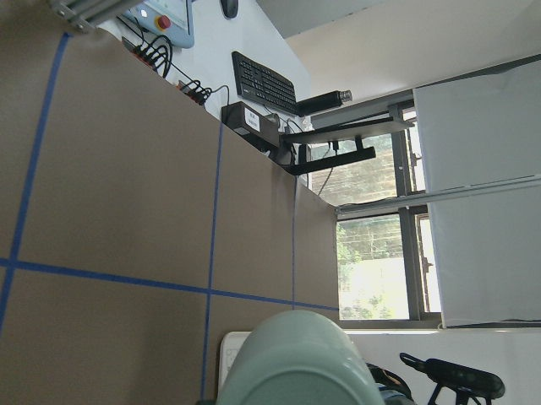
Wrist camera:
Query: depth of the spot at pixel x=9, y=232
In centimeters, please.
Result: 48.2 cm
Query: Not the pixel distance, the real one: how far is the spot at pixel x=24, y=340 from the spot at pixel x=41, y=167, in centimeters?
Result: 22.3 cm
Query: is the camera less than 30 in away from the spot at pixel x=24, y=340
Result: yes
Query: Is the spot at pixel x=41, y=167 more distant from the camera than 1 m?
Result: no
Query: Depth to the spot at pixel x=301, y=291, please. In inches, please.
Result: 45.5 in
